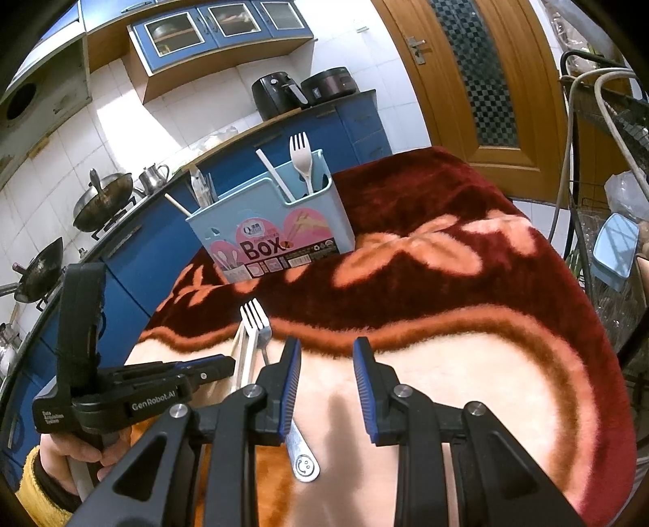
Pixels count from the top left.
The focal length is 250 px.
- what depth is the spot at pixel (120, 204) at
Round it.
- I'd estimate 68 cm.
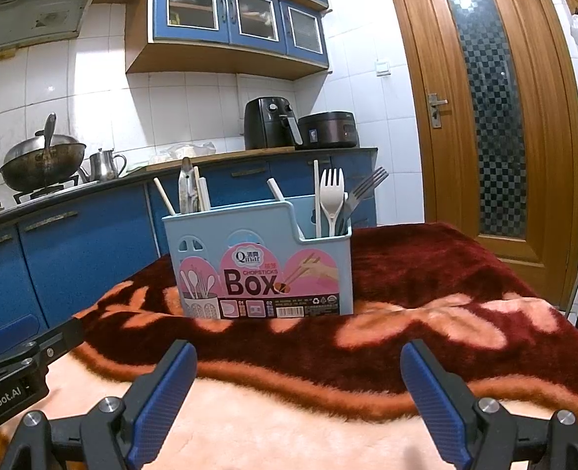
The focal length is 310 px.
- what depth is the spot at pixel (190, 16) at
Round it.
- I'd estimate 97 cm.
